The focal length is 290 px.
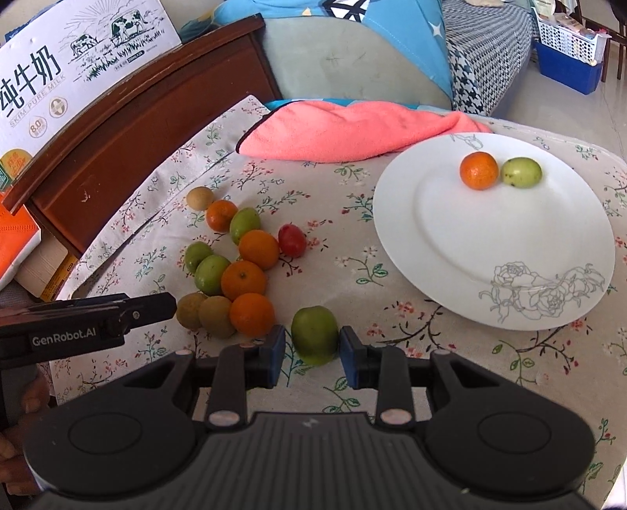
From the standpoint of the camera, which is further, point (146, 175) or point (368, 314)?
point (146, 175)

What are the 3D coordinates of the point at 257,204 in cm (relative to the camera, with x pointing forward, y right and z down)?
(28.3, -5.1, -5.9)

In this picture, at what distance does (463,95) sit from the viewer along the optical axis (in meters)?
0.368

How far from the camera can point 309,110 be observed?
12.74 inches

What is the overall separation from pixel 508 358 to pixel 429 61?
0.349 meters

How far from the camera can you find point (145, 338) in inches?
8.81

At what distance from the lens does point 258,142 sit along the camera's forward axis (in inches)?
12.73

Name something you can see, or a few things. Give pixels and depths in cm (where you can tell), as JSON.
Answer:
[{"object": "pink towel", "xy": [353, 130], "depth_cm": 28.1}, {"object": "white plate", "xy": [490, 243], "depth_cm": 17.6}, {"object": "green fruit", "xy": [522, 172], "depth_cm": 18.4}, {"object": "milk carton box", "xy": [78, 59]}]

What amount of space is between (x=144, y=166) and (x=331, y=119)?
272 mm

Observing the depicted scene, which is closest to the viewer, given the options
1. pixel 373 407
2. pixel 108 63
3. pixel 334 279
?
pixel 373 407

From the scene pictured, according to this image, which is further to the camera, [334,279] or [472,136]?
[472,136]

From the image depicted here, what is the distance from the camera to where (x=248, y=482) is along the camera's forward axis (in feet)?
0.126

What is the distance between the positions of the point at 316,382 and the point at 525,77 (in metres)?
1.658

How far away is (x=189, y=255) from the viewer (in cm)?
23.2

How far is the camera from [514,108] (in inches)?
30.79

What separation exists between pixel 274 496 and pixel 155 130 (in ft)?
1.464

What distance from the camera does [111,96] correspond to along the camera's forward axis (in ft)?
0.881

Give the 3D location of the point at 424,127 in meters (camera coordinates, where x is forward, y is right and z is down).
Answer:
(0.259, 0.118, -0.140)
